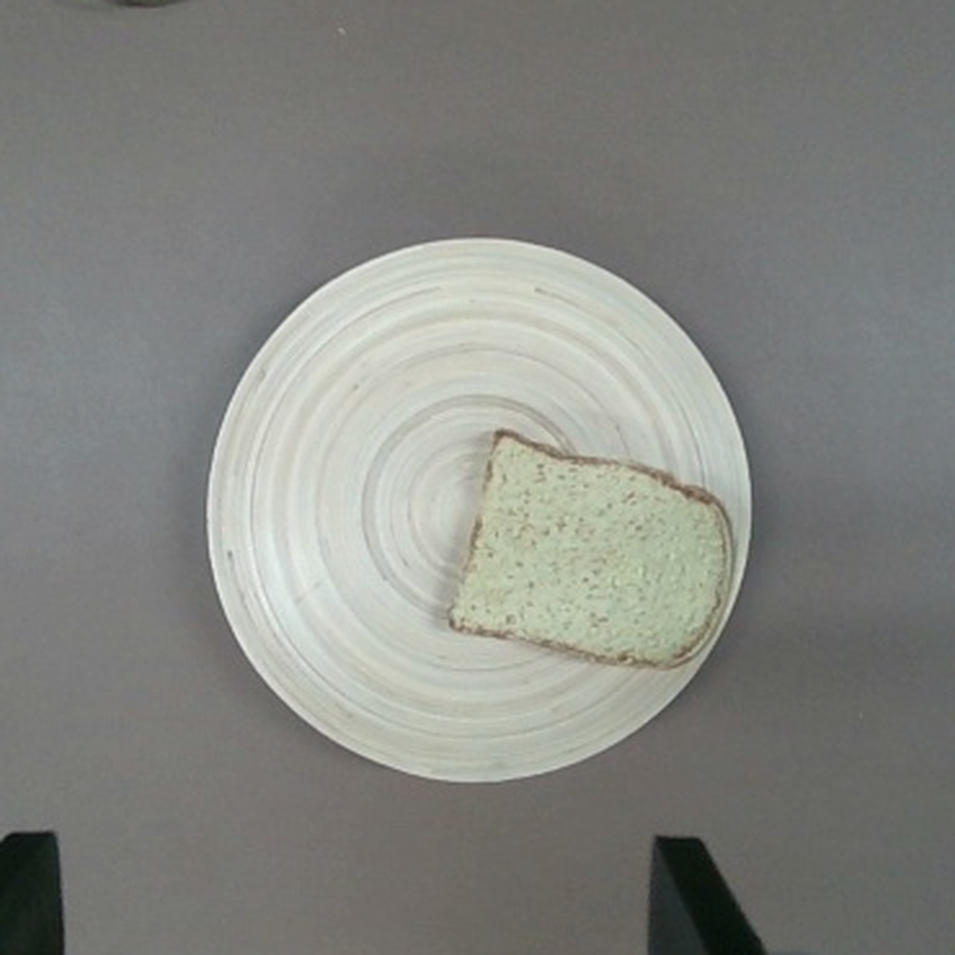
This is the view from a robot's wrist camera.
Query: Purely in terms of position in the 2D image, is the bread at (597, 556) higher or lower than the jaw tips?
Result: higher
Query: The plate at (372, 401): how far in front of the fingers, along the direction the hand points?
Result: about 0.420 meters
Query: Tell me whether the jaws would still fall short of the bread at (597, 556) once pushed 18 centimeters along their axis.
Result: yes
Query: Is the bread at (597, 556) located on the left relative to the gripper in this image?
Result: no
